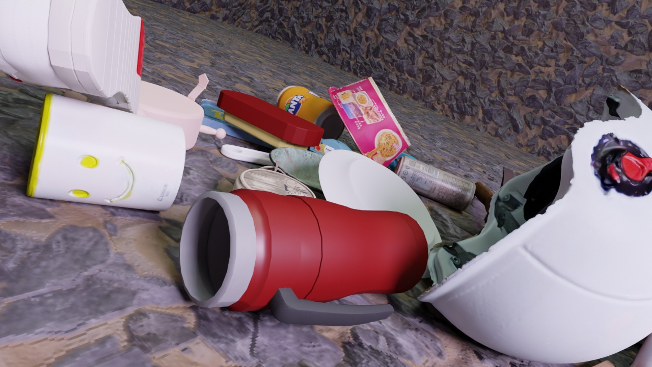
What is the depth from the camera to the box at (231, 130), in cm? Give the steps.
Edge pixels: (204, 99), (271, 149)
Real span across the view ≈ 14.1 cm
Span in the image = √((271 - 204)² + (149 - 99)²) = 84 px
Focal length ≈ 470 px
Distance = focal length × real span / span in the image = 470 × 14.1 / 84 = 78.9 cm
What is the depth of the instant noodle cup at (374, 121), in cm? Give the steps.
Edge pixels: (344, 86), (390, 163)
Real span across the view ≈ 15.7 cm
Span in the image = √((390 - 344)² + (163 - 86)²) = 90 px
Distance = focal length × real span / span in the image = 470 × 15.7 / 90 = 82.0 cm
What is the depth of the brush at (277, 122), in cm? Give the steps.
Edge pixels: (218, 98), (319, 144)
Real span across the view ≈ 16.6 cm
Span in the image = √((319 - 218)² + (144 - 98)²) = 111 px
Distance = focal length × real span / span in the image = 470 × 16.6 / 111 = 70.3 cm
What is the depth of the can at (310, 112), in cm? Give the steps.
Edge pixels: (282, 89), (343, 132)
Real span across the view ≈ 14.5 cm
Span in the image = √((343 - 282)² + (132 - 89)²) = 75 px
Distance = focal length × real span / span in the image = 470 × 14.5 / 75 = 90.9 cm
